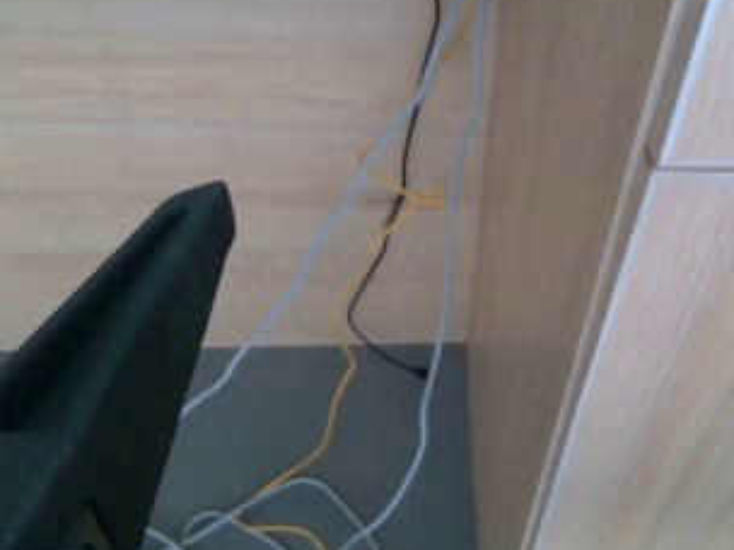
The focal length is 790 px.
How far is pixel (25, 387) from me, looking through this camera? 9.1 cm
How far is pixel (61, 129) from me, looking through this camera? 88.9 cm
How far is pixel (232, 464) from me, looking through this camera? 106.6 cm
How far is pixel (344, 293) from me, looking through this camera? 107.7 cm
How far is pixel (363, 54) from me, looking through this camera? 78.2 cm
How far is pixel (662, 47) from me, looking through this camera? 29.4 cm
